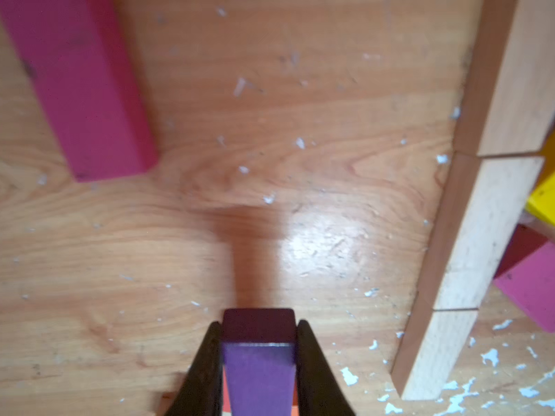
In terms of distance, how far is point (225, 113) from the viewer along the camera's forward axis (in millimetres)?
93

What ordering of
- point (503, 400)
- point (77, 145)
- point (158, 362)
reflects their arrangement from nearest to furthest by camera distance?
point (77, 145), point (158, 362), point (503, 400)

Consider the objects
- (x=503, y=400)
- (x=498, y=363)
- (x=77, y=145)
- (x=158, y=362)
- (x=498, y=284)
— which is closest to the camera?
(x=77, y=145)

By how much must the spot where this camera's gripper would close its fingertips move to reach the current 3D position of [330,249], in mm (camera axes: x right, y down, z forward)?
(34, -27, 29)

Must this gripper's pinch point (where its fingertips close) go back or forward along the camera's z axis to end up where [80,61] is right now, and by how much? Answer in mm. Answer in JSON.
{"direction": "back", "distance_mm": 26}

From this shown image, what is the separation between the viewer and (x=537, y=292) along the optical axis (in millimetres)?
129

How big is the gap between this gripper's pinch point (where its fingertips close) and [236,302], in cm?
4.4

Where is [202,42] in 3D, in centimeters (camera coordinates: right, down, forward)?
(-2.8, -5.7, 8.3)

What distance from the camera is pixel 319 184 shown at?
110mm

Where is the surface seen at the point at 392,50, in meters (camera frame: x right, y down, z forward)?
(0.043, -0.056, 0.090)

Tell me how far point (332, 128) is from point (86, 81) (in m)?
0.09

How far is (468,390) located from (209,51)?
0.887 feet

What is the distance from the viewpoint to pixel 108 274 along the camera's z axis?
0.399ft

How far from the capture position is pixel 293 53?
0.09m

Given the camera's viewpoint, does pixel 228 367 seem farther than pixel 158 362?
No

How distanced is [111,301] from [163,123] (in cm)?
10.3

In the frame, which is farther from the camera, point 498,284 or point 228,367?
point 498,284

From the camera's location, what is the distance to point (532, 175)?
10.2 cm

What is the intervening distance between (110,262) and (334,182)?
0.400 ft

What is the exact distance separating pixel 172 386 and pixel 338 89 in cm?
20.5

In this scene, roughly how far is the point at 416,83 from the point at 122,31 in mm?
114

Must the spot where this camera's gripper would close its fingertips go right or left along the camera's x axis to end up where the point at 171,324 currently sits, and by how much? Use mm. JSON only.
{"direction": "left", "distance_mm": 58}

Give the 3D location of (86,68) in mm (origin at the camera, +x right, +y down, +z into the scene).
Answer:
(-64, -43, 72)

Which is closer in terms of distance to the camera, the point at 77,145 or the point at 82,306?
the point at 77,145

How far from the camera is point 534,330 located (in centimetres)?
16.5

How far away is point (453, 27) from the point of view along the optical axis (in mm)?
89

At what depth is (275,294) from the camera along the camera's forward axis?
0.444 feet
